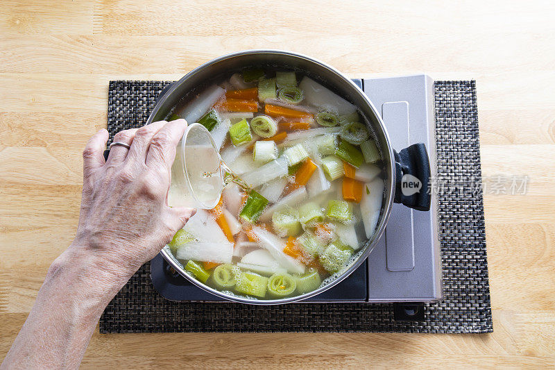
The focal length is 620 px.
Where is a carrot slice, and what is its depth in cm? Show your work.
Location: (285, 112)
Endpoints: (264, 109), (311, 116)
Size in pixels = sqrt((311 - 264)^2 + (116 - 109)^2) = 48 px
True size: about 5.1 cm
Depth = focal length * true size / size in pixels = 620 * 5.1 / 48 = 65.9 cm
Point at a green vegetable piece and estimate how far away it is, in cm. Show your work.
Location: (251, 284)
Endpoints: (236, 280), (267, 288)
Size in pixels = sqrt((267 - 236)^2 + (288 - 280)^2) = 32 px
True size: about 3.3 cm
Depth = focal length * true size / size in pixels = 620 * 3.3 / 32 = 63.9 cm
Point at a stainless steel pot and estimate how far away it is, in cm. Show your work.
Location: (340, 87)
Endpoints: (195, 69), (428, 208)
Size in pixels = sqrt((428 - 195)^2 + (208 - 69)^2) = 271 px
True size: about 27.5 cm
Depth = focal length * true size / size in pixels = 620 * 27.5 / 271 = 62.9 cm
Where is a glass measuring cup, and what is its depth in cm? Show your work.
Location: (198, 171)
Endpoints: (197, 207), (199, 123)
Size in pixels = sqrt((199 - 197)^2 + (207 - 123)^2) = 84 px
True size: about 7.7 cm
Depth = focal length * true size / size in pixels = 620 * 7.7 / 84 = 56.8 cm
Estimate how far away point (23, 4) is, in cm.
76.0
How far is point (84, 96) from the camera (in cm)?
74.4
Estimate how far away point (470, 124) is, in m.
0.73
